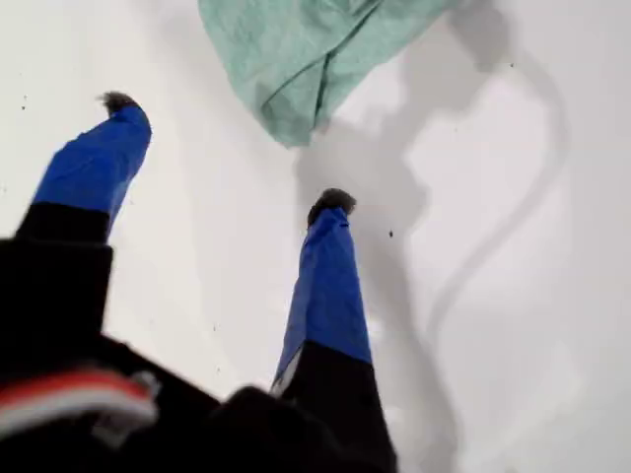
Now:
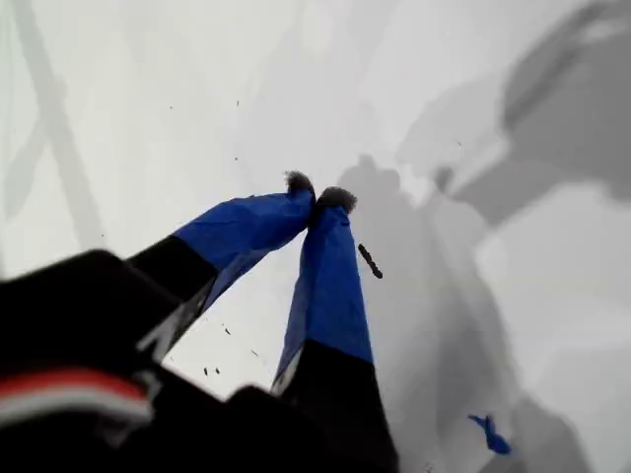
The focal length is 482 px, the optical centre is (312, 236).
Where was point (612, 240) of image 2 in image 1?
[454, 408]
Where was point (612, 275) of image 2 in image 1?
[457, 422]
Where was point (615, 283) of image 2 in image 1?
[458, 426]
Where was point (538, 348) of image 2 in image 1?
[430, 455]
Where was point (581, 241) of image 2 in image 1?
[442, 408]
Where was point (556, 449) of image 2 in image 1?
out of view
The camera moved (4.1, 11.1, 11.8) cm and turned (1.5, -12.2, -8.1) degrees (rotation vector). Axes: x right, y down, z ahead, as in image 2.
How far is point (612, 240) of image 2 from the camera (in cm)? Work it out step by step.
In image 1: (454, 408)
Lens distortion: small
With the camera's turn undone = (454, 408) rotated by (-1.5, 12.2, 8.1) degrees = (546, 466)
Disparity in y = 466 - 240 = 226 px
Pixels from centre = 466 - 236 = 230 px
Depth = (focal length × move down - pixels from centre × move ahead) / disparity = (482 × 11.1 - 230 × 11.8) / 226 = (5350.2 - 2714) / 226 = 2636.2 / 226 = 11.7 cm
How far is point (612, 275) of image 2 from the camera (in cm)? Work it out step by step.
In image 1: (457, 422)
Lens distortion: small
With the camera's turn undone = (457, 422) rotated by (-1.5, 12.2, 8.1) degrees = (548, 482)
Disparity in y = 482 - 275 = 207 px
Pixels from centre = 482 - 236 = 246 px
Depth = (focal length × move down - pixels from centre × move ahead) / disparity = (482 × 11.1 - 246 × 11.8) / 207 = (5350.2 - 2902.8) / 207 = 2447.4 / 207 = 11.8 cm
